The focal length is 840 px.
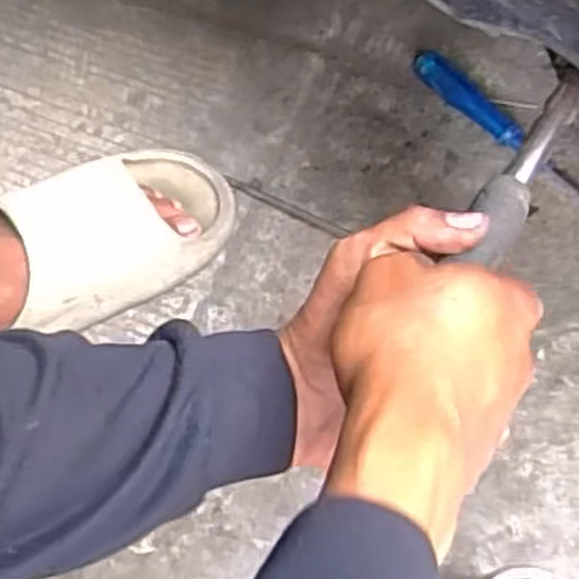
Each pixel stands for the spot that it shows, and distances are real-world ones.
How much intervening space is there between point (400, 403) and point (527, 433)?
13.98 inches

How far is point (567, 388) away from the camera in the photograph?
600 millimetres

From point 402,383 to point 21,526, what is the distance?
0.492 ft

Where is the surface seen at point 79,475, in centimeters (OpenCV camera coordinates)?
(-7.7, 6.8, 32.0)

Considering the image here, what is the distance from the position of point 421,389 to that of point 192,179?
0.421 m

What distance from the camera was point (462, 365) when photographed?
29.0 centimetres

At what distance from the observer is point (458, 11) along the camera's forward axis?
41.0cm

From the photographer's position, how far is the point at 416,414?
266 millimetres

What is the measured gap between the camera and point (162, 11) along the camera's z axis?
761 mm

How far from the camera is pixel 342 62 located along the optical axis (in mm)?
731

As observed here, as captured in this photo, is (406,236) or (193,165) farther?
(193,165)

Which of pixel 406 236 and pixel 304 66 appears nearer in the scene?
pixel 406 236

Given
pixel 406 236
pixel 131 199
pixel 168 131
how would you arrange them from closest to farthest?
pixel 406 236 < pixel 131 199 < pixel 168 131

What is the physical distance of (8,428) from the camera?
0.295 metres

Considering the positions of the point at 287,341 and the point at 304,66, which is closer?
the point at 287,341

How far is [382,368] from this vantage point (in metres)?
0.283

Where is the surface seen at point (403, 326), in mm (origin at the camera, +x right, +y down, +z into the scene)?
(41, 13, 296)

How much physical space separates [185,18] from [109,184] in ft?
0.694

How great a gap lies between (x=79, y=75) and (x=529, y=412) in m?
0.476

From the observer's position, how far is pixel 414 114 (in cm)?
69.9

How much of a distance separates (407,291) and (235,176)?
392 mm

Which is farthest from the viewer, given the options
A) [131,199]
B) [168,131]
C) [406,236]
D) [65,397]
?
[168,131]

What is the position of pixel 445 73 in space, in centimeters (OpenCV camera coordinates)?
(13.3, -18.4, 69.4)
